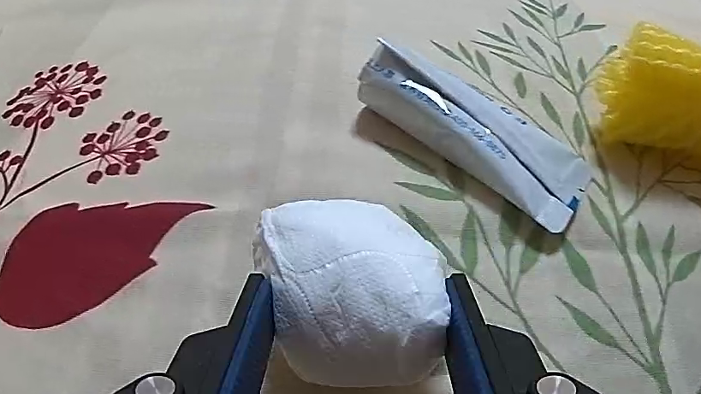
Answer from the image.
The white tissue ball @ <359, 288> — how wide is it in reality? Tell me briefly.
I'd estimate 3.8 cm.
How far is the white tissue ball @ <359, 288> from me, looking through this camera? Tell me briefly.
The white tissue ball @ <359, 288> sits about 10.8 cm away.
